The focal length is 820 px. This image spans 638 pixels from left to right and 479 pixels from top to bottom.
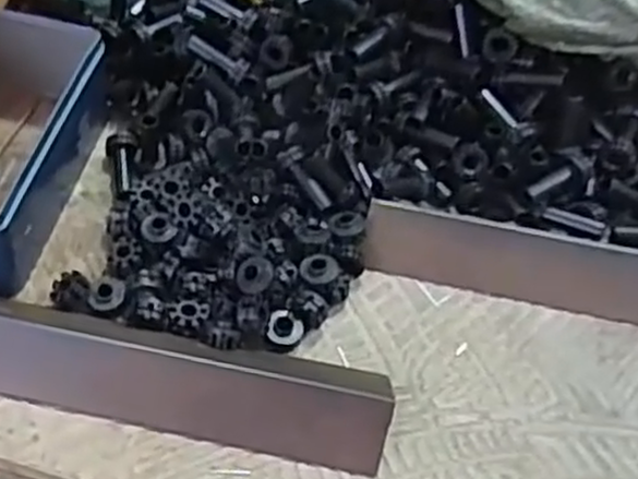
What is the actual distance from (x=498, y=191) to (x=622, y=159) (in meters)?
0.07

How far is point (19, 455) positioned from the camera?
1.118 ft

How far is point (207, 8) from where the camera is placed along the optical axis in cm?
48.8

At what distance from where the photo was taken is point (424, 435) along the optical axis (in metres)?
0.38

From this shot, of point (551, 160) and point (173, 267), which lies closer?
point (173, 267)

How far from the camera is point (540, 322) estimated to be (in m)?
0.44

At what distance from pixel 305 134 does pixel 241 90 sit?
46 millimetres

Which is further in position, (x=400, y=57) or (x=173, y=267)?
(x=400, y=57)

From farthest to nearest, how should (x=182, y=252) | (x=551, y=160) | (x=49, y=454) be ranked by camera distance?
(x=551, y=160) → (x=182, y=252) → (x=49, y=454)

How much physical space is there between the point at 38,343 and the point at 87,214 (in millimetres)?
93

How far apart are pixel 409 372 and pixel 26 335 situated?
18.2 centimetres

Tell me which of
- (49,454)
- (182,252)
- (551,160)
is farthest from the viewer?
(551,160)

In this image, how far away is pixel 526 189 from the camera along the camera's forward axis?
46.1 centimetres

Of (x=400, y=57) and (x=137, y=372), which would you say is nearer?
(x=137, y=372)

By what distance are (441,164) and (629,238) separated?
10.6cm

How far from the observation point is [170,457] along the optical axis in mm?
356

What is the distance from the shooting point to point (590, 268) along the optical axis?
17.99 inches

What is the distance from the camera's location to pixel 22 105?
45.7 cm

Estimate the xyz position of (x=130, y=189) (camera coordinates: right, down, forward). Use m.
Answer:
(-0.104, -0.027, 0.436)

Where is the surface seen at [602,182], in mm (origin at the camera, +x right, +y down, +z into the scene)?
(147, -31, 474)

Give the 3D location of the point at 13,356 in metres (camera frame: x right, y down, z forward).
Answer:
(-0.142, 0.055, 0.362)

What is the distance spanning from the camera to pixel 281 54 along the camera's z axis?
0.47 metres

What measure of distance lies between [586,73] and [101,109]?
0.28m
